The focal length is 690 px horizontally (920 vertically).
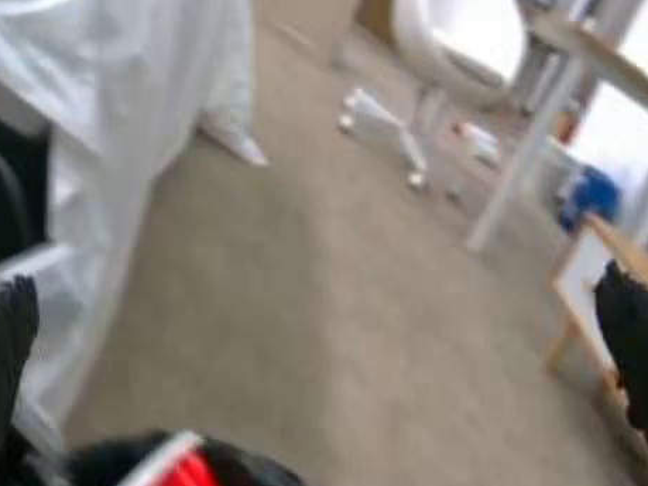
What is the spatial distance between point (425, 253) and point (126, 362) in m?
1.423

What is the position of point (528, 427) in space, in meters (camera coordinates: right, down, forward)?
(0.526, 0.362, 1.815)

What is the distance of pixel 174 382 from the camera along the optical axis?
115.2 cm

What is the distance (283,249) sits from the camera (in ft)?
5.868

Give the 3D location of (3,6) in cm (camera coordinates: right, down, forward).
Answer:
(-31.8, -17.5, 67.0)

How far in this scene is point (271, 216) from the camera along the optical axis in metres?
1.900

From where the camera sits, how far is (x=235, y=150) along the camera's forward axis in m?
2.100

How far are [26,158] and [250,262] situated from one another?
934mm

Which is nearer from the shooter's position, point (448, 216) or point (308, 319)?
point (308, 319)

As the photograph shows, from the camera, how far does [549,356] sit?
222.3 centimetres

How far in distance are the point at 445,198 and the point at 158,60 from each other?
236.3 centimetres

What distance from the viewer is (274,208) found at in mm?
1943

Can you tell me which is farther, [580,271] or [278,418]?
[580,271]

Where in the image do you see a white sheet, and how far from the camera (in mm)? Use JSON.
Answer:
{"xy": [54, 6], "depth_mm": 680}

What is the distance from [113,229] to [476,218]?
2498mm

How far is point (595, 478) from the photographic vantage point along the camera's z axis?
180.0 cm

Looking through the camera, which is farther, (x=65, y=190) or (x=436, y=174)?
(x=436, y=174)

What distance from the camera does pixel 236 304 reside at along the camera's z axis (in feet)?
4.763
